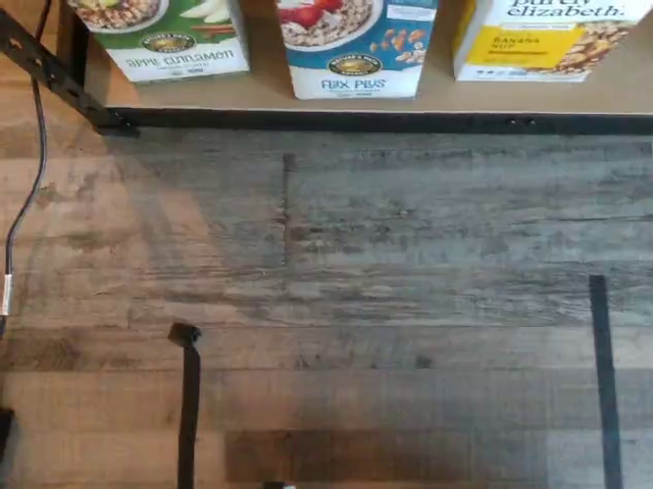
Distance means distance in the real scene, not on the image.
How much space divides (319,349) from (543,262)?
271 millimetres

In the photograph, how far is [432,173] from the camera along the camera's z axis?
0.714 meters

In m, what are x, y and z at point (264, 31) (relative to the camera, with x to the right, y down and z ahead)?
(-0.075, -0.238, 0.655)

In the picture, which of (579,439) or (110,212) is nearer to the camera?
(579,439)

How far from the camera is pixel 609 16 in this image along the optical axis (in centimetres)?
50.6

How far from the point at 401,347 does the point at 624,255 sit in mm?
272

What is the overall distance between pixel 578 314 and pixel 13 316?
2.106 ft

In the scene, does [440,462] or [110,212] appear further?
[110,212]

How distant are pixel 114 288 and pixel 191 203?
0.132m

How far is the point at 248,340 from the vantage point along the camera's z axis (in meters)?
0.699

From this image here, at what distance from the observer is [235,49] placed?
0.596 meters

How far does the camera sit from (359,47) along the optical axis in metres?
0.536

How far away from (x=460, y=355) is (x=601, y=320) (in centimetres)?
16.0

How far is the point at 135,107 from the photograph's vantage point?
0.650m

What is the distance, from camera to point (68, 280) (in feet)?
2.345

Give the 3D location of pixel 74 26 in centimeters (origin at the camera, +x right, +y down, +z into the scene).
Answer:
(-25.9, -22.8, 61.7)

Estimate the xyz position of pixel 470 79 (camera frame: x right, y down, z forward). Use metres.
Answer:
(0.141, -0.182, 0.641)

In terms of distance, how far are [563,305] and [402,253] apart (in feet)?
0.617

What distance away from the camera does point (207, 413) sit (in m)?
0.693

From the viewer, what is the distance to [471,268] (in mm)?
699
